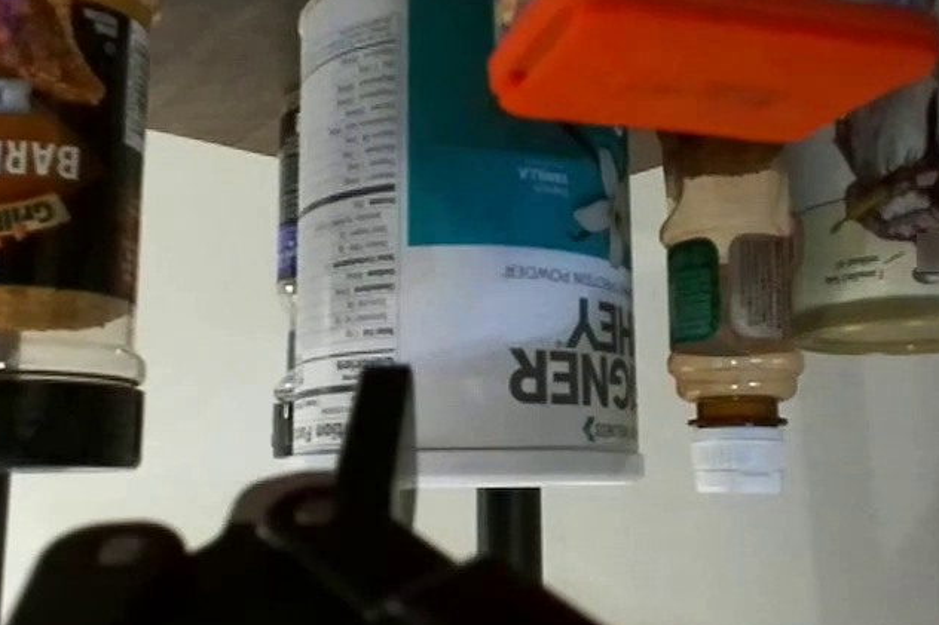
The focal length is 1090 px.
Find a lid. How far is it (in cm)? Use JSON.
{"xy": [716, 55], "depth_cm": 16.3}
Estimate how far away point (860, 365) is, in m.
0.52
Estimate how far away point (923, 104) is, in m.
0.29
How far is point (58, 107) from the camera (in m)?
0.27
